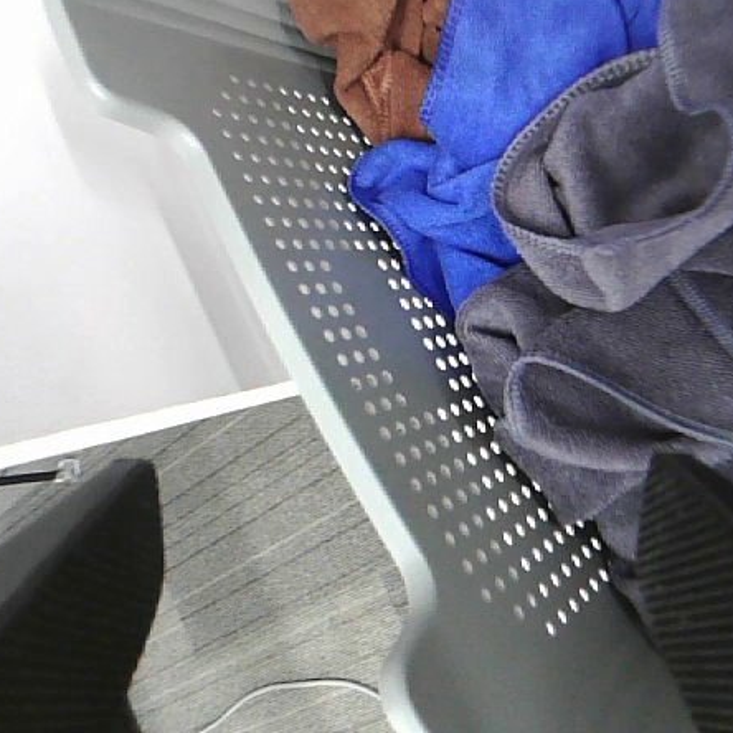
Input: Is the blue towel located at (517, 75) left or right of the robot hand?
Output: Right.
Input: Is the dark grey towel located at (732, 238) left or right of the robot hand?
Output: Right.
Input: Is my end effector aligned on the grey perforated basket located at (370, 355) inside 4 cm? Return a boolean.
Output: False
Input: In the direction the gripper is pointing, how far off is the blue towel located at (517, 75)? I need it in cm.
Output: 24.7 cm.
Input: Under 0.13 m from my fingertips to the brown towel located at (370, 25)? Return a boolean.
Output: False
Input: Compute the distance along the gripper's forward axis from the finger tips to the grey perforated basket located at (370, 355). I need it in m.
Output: 0.178 m.
